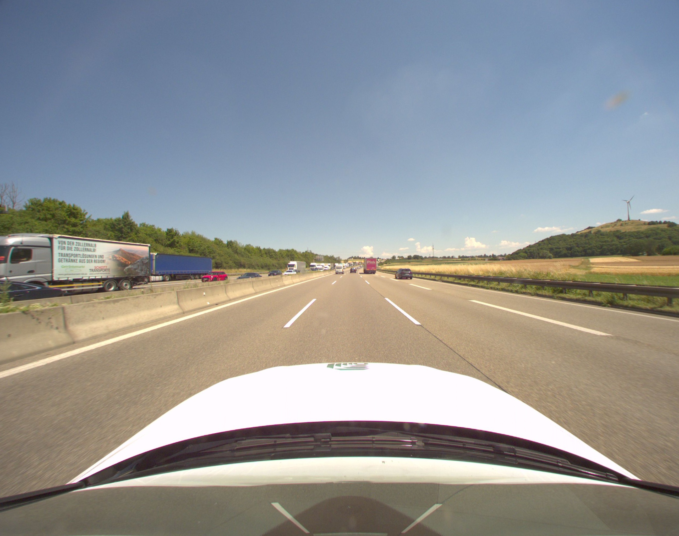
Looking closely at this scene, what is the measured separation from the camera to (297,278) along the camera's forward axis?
29164 mm

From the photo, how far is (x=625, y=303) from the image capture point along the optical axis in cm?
912

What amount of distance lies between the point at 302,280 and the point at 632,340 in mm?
28149

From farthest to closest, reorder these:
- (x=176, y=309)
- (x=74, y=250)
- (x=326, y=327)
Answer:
(x=74, y=250) → (x=176, y=309) → (x=326, y=327)

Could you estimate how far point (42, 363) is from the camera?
4249mm

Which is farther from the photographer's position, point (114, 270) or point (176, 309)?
point (114, 270)

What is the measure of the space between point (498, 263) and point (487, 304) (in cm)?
1962

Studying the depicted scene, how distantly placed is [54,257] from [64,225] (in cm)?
3166

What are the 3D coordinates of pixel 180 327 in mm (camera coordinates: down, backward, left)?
(1588, -6712, 4315)

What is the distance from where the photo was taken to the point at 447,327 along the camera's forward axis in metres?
6.38

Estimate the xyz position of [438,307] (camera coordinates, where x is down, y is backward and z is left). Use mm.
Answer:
(1532, -9509, -3519)

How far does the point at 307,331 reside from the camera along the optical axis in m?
6.10

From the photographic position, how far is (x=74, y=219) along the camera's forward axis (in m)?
39.0

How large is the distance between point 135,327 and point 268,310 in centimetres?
383

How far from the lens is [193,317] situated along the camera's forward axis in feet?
26.9

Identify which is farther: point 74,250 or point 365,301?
point 74,250

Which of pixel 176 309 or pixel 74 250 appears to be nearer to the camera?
pixel 176 309

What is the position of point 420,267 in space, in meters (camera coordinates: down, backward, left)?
(0.13, -52.30, -15.75)

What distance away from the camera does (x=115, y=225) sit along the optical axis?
156 feet

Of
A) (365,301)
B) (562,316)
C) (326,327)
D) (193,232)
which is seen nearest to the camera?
(326,327)

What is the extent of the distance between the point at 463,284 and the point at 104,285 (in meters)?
28.2

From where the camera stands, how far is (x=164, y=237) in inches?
2408

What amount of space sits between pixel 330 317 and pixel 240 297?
25.1ft
